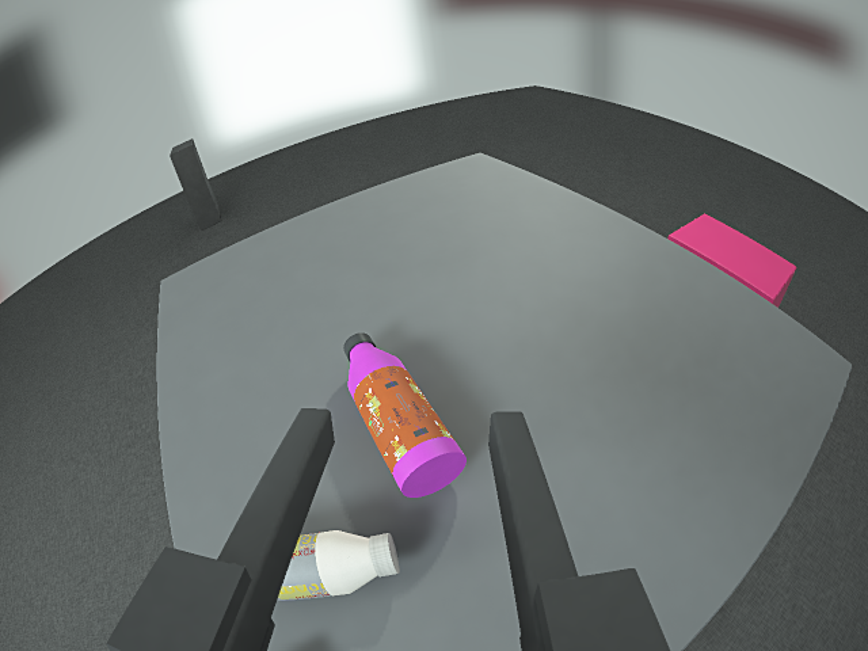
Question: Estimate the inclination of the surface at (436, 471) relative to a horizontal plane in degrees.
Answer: 90

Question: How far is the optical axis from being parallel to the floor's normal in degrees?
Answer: 47

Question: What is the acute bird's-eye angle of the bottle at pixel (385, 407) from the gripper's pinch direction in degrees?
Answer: 61

